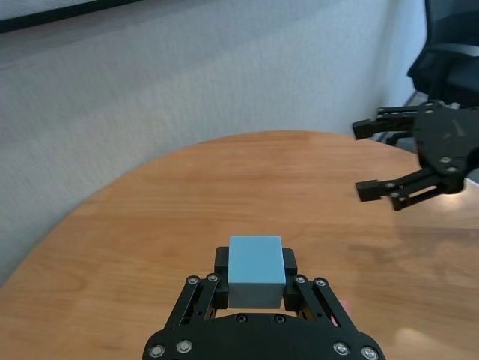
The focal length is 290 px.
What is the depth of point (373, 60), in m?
1.304
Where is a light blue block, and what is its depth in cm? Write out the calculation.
Position in the image: (257, 279)
Edge pixels: (256, 235), (256, 307)
Span in pixels = 307 − 235 = 72 px
True span ≈ 3.8 cm
Distance from the camera = focal length × true span ÷ span in pixels = 290 × 3.8 ÷ 72 = 15.3 cm
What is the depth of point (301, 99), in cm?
90.3
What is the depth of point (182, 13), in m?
0.499
